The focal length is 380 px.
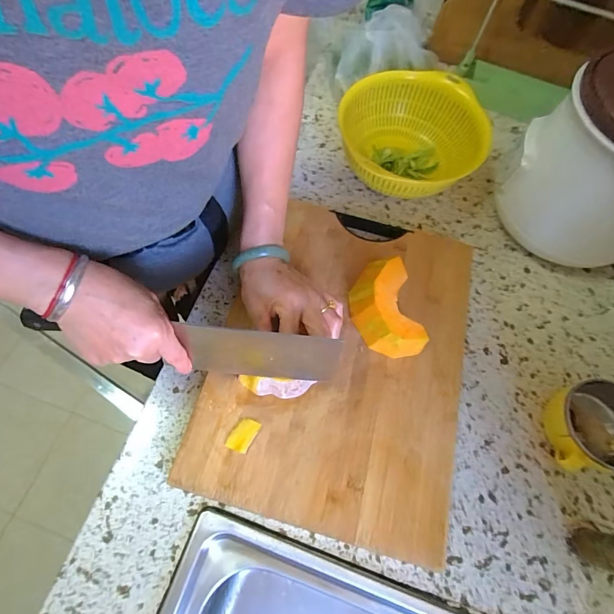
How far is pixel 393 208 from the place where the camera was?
1.948 feet

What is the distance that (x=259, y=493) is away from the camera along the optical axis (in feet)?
1.288

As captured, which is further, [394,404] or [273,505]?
[394,404]

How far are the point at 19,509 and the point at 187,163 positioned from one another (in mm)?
1224

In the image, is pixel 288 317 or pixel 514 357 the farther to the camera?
pixel 514 357

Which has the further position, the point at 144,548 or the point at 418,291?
the point at 418,291

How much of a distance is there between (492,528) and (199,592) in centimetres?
31.9

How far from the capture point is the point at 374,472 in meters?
0.416

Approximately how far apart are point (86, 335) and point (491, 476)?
0.453 meters

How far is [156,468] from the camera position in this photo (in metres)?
0.414

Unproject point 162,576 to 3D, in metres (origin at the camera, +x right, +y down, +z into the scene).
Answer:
(-0.147, 0.272, 0.375)

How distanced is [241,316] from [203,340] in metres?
0.060

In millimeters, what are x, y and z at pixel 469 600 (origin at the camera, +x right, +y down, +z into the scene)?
(164, 299, 398)

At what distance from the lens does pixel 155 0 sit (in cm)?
18.4

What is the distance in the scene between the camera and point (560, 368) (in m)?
0.513

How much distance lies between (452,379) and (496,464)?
107 millimetres

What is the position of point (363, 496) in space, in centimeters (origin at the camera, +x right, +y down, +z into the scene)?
(5.9, 19.9, 40.5)

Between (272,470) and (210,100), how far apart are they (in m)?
0.349

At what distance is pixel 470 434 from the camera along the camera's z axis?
1.529 feet

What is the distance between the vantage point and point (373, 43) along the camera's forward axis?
0.597 m

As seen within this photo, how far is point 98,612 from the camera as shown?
0.358m
